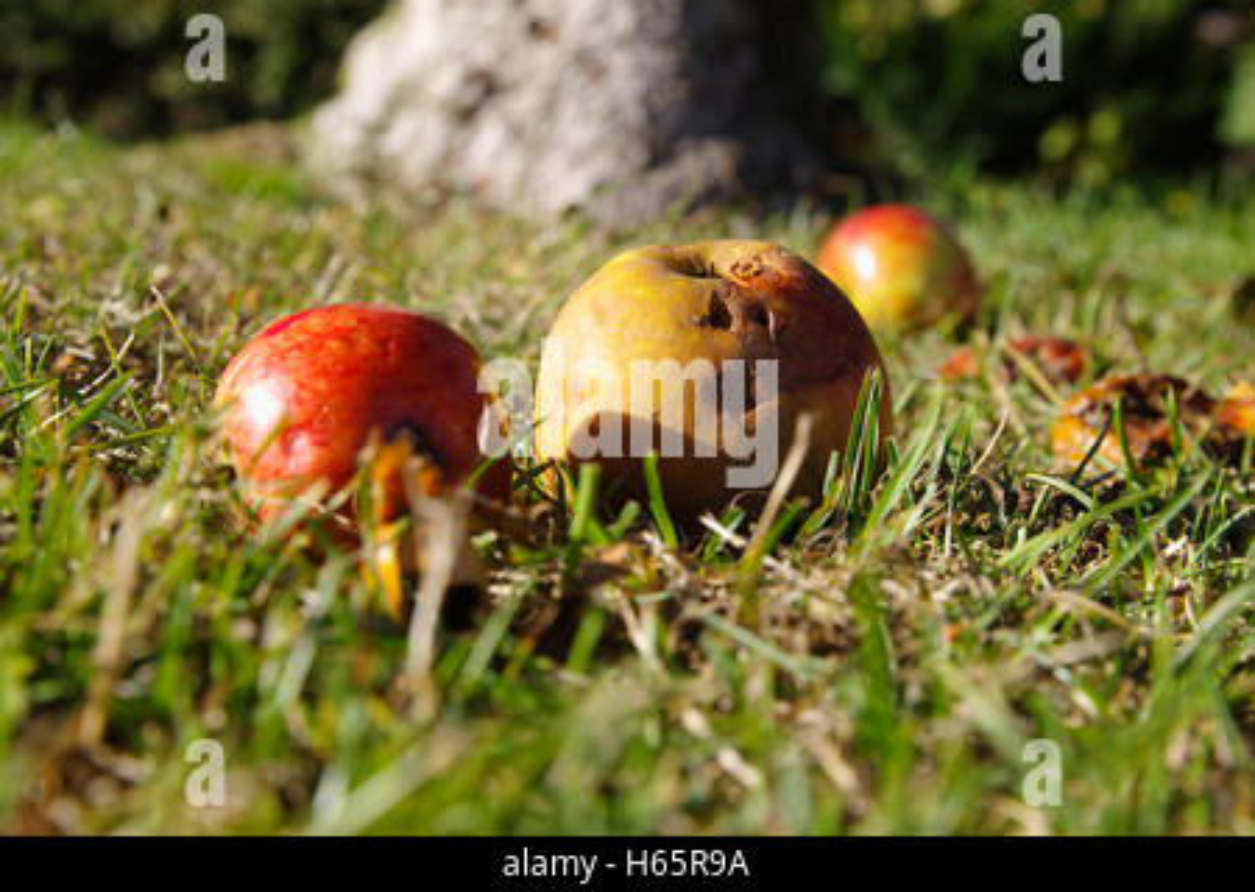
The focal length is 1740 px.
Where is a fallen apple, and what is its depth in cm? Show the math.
Pixel: (704, 372)
Opposite edges: (539, 388), (877, 352)
Apparent span = √((877 - 539)² + (388 - 352)²) = 340 px
True span ≈ 7.8 cm
Depth = focal length · true span / apparent span = 1740 · 7.8 / 340 = 39.9 cm
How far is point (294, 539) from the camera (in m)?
0.36
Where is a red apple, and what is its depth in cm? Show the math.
Pixel: (352, 405)
Opposite edges: (218, 405), (483, 400)
Apparent span = √((483 - 218)² + (405 - 400)²) = 265 px
True span ≈ 5.8 cm
Depth = focal length · true span / apparent span = 1740 · 5.8 / 265 = 38.1 cm
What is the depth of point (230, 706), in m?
0.33
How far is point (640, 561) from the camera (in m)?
0.38
